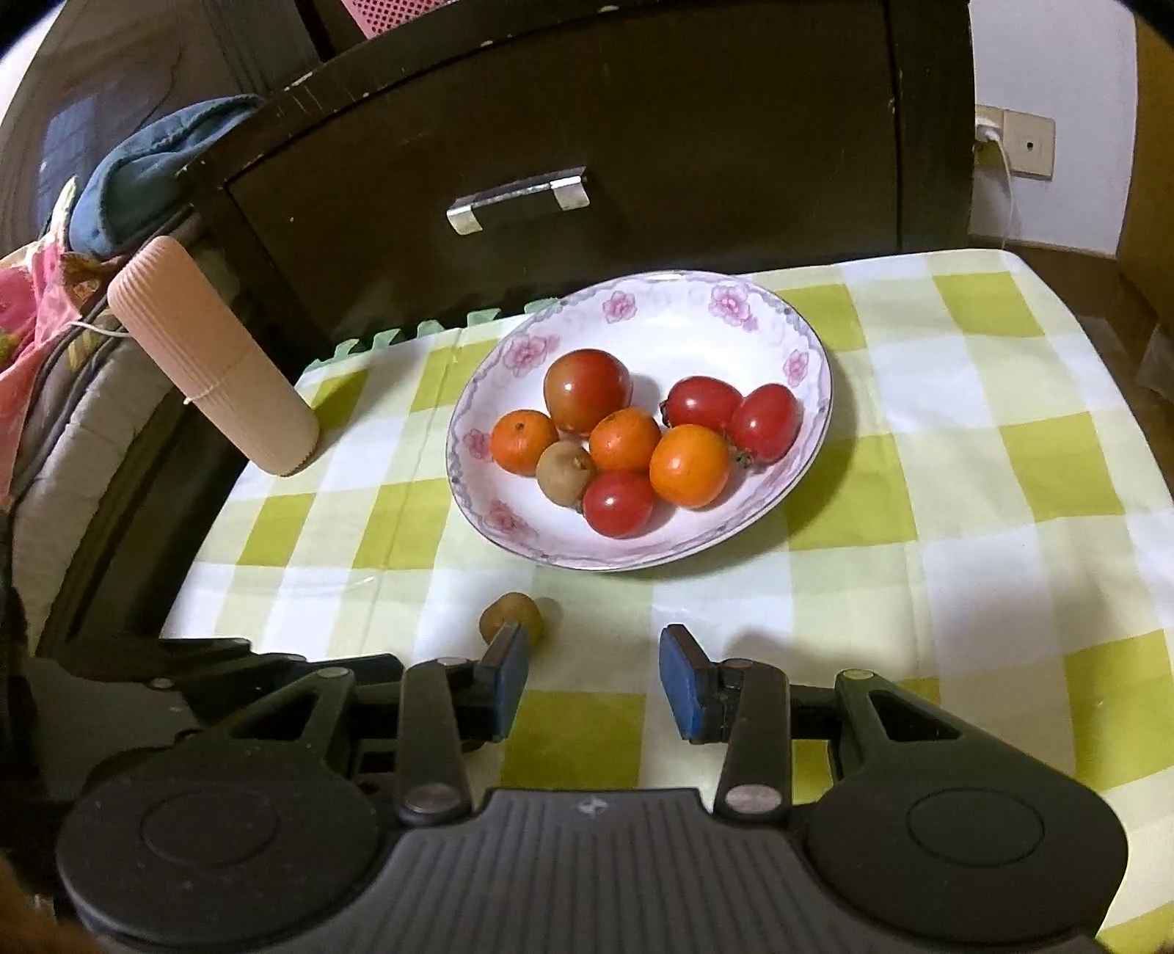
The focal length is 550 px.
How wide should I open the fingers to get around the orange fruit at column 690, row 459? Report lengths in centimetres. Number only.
3.1
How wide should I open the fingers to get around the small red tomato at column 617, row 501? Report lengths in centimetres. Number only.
3.0
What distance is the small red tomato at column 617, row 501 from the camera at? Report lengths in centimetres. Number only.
21.8
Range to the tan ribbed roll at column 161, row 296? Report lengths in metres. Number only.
0.215
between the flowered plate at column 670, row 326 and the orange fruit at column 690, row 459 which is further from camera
flowered plate
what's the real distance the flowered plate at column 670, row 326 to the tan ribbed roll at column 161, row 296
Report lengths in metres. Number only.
0.292
